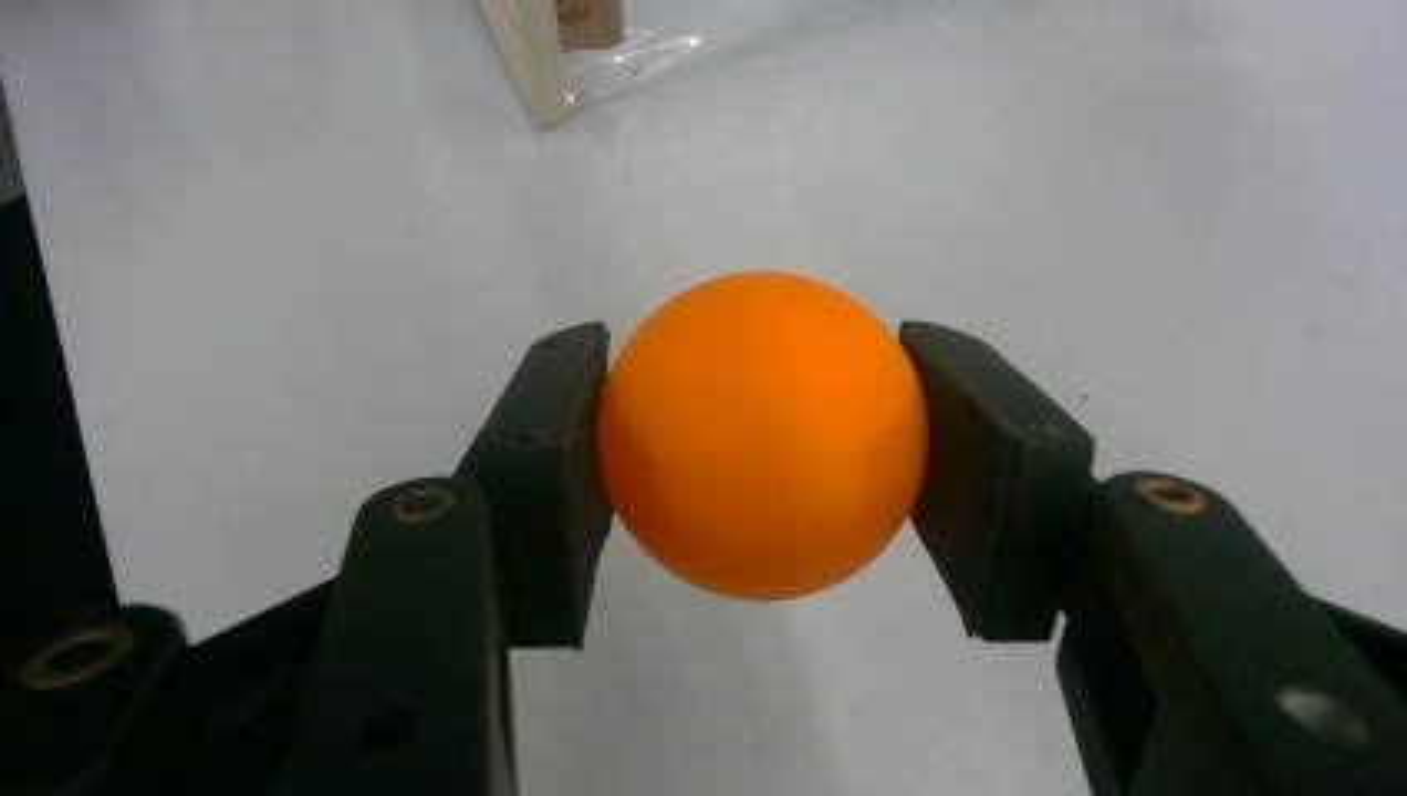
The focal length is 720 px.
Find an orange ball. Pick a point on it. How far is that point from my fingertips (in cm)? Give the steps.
Where the fingertips would meet: pixel (758, 453), depth ≈ 11.2 cm
Orange ball: pixel (764, 422), depth ≈ 8.5 cm
Forward = object depth − fingertip depth = 8.5 − 11.2 = -2.7 cm
Right of the fingertips ≈ -0.1 cm
Down from the fingertips ≈ -0.6 cm
Total distance = √(forward² + right² + down²) = √((-2.7)² + (-0.1)² + (-0.6)²) = 2.8 cm
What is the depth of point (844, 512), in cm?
8.6
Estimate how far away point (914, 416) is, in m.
0.093
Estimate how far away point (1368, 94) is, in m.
0.209
